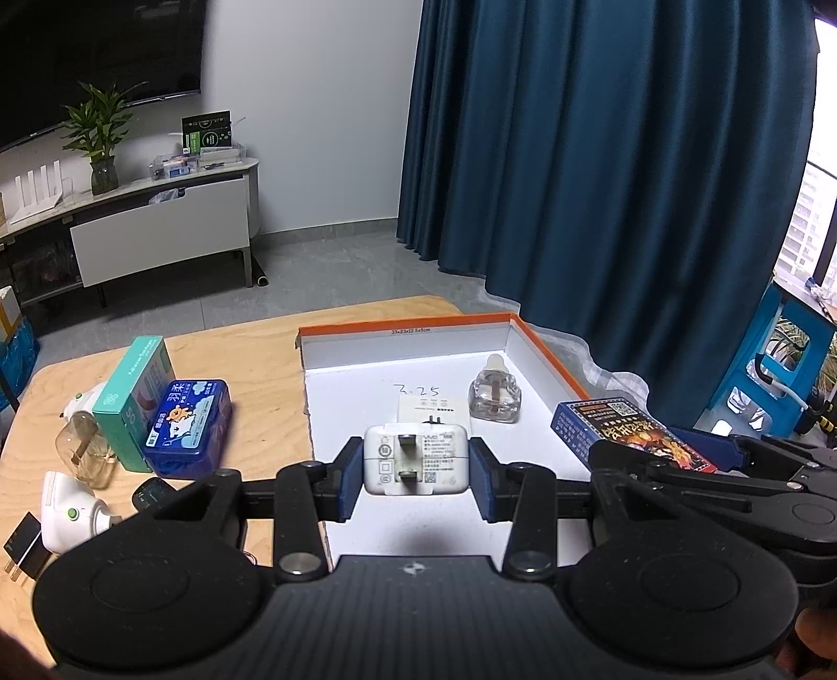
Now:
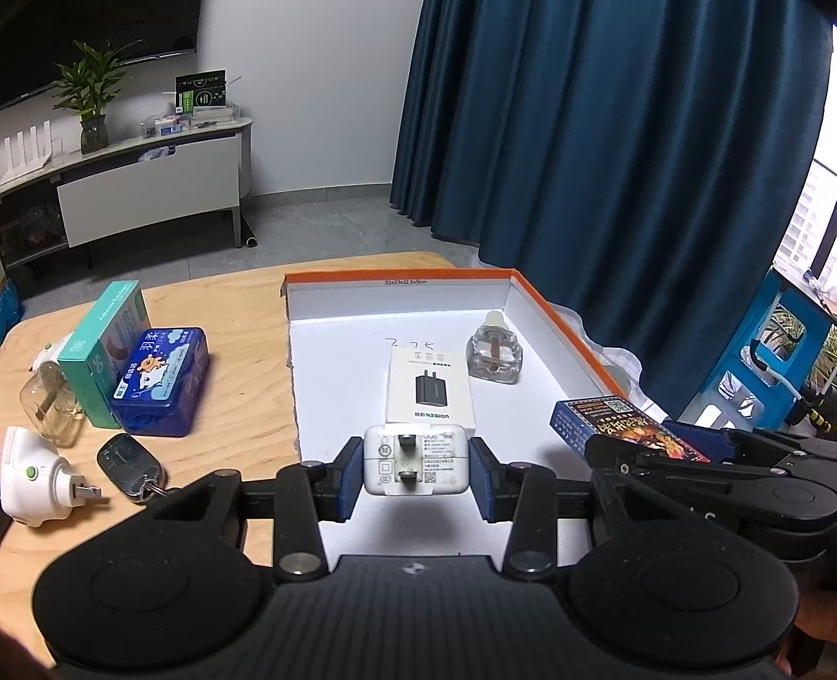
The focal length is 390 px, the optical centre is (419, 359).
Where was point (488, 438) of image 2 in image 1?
hidden
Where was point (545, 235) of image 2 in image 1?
[549, 265]
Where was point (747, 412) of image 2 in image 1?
[757, 424]
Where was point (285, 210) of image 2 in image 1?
[294, 248]
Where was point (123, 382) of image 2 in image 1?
[154, 431]
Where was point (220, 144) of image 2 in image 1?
[228, 186]
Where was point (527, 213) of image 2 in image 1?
[530, 243]
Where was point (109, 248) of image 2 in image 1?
[122, 287]
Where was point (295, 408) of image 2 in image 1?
[313, 453]
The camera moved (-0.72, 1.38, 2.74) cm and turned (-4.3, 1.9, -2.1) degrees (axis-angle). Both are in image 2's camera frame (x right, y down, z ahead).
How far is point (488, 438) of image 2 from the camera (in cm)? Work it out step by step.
In image 1: hidden, so can't triangulate
Estimated depth ≈ 27.3 cm
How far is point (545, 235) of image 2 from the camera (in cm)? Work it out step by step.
In image 1: (549, 265)
Lens distortion: too large to triangulate
Estimated depth ≈ 107.8 cm
